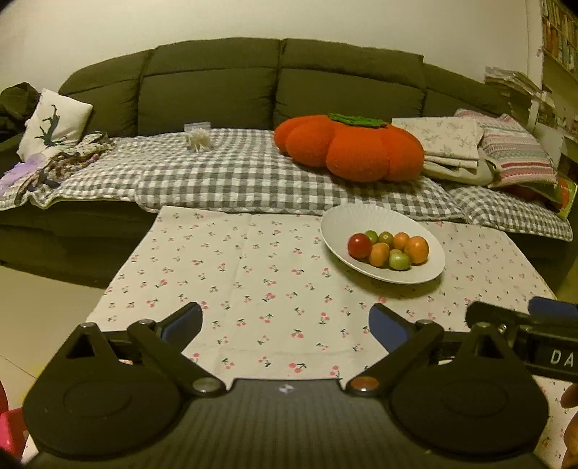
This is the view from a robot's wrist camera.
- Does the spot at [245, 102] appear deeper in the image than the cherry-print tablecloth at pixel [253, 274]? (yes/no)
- Yes.
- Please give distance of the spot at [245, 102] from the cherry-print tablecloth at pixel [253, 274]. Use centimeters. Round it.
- Around 77 cm.
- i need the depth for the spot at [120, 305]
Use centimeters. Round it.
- Roughly 31 cm.
